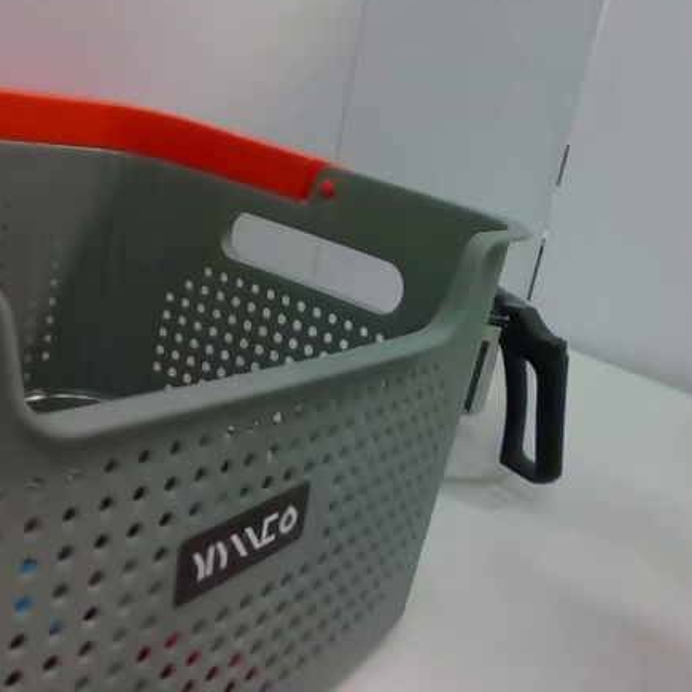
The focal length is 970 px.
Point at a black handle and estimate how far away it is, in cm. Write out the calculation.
Location: (524, 341)
Opposite edges: (530, 308), (536, 483)
Size in the image = √((536 − 530)² + (483 − 308)²) = 175 px
Actual size ≈ 11.0 cm
Distance from the camera = focal length × actual size ÷ size in the image = 970 × 11.0 ÷ 175 = 61.0 cm
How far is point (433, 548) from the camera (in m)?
0.536
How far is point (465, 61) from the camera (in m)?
0.807
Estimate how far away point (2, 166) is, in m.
0.465
